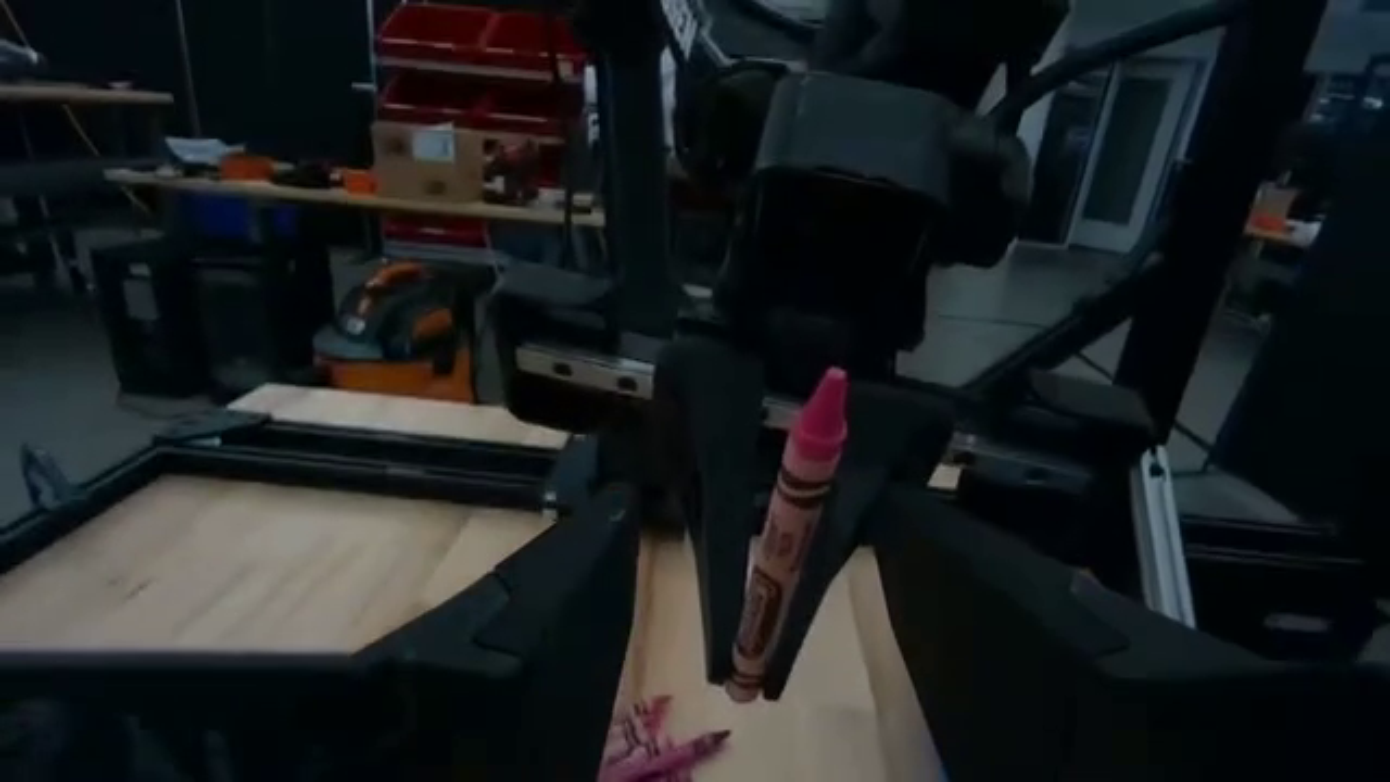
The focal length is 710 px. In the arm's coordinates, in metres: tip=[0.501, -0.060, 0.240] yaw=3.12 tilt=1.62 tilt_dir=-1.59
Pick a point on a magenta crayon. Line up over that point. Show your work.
Magenta crayon: at (817, 433)
Going straight down, the gripper lands at: (764, 519)
Gap right in the picture ≈ 0.006 m
Gap up in the picture ≈ 0.000 m
Picture right, in the arm's axes = (cos(yaw), sin(yaw)) = (cos(3.12), sin(3.12)) = (-1.000, 0.022)
Picture up, in the arm's axes = (-sin(yaw), cos(yaw)) = (-0.022, -1.000)
Move = gap right * picture right + gap up * picture up = 0.006 * (-1.000, 0.022) + 0.000 * (-0.022, -1.000) = (-0.006, 0.000) m
Target = tip + move = (0.501, -0.060) + (-0.006, 0.000) = (0.495, -0.060) m
Length of the move = sqrt((-0.006)^2 + 0.000^2) = 0.006 m
Lined up to begin with (within 0.02 m)? 0.006 < 0.02, so yes
